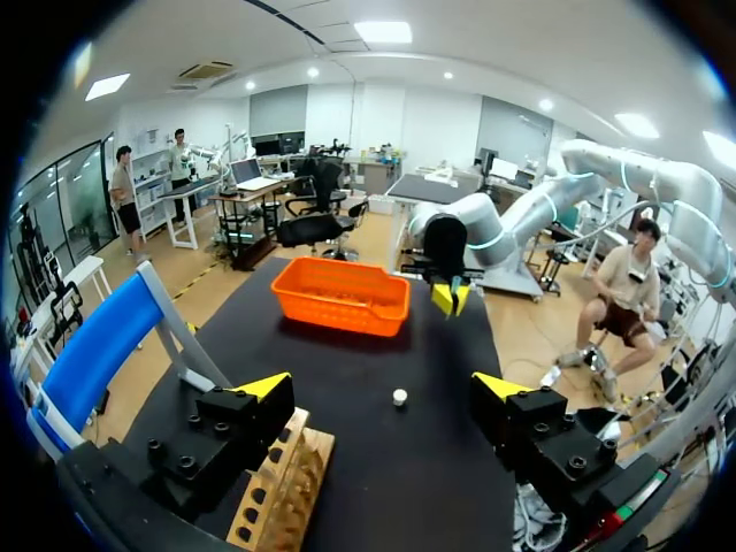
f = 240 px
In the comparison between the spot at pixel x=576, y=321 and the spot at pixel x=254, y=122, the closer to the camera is the spot at pixel x=576, y=321.
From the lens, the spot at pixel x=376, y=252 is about 2.58 m away.
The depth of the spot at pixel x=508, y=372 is 1.37 m.
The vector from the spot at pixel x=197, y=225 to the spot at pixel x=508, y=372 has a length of 4.32 m.
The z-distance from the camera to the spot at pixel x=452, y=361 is 0.48 m.
